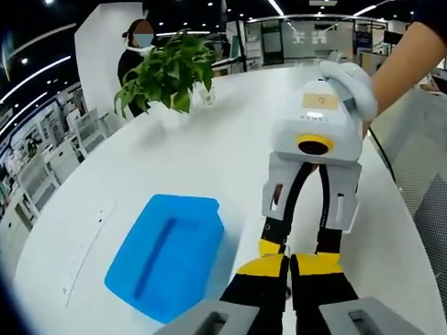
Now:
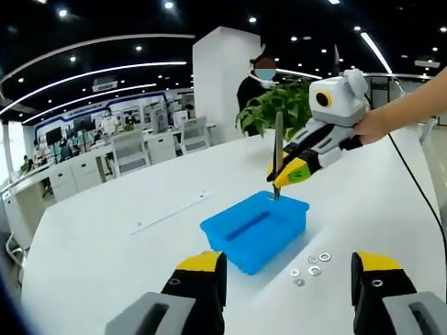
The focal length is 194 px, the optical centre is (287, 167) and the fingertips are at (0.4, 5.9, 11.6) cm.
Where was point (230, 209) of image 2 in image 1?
[131, 234]
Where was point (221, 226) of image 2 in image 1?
[127, 270]
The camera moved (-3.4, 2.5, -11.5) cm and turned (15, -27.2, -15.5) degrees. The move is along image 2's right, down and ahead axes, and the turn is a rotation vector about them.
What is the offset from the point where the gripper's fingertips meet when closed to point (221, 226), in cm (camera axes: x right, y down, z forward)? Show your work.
Match in image 1: (127, 270)
Lens distortion: too large to triangulate
Depth by eye ~ 33.0 cm
Right of the camera ~ -12.1 cm
Down from the camera ~ 10.9 cm
Offset = (right, down, depth) - fingertips = (-12.1, 10.9, 33.0) - (0.4, 5.9, 11.6) = (-12.5, 5.0, 21.4) cm
Would closing now pinch that exact spot? no
